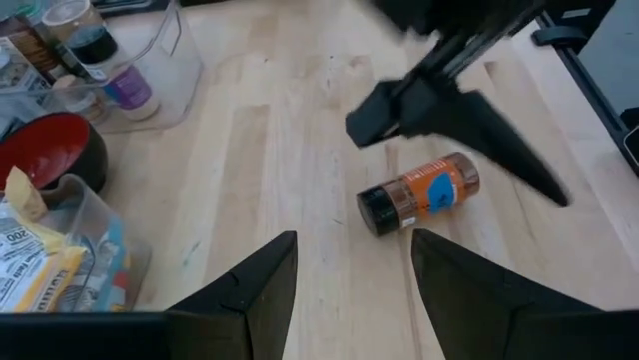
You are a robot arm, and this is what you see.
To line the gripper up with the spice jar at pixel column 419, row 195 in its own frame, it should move 7 cm right and 5 cm down.
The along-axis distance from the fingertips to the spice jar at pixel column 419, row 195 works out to 16 cm.
